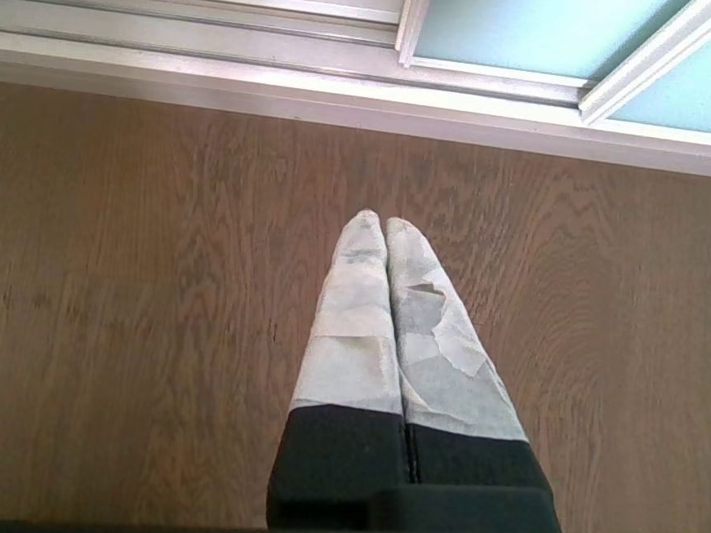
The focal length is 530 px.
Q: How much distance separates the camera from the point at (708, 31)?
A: ~392 mm
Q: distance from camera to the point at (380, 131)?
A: ~637 mm
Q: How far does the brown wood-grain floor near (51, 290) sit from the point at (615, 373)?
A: ~670 mm
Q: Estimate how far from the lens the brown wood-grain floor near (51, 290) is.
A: ~589 mm
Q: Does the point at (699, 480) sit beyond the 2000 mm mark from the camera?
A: no
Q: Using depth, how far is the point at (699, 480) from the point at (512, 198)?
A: ~400 mm
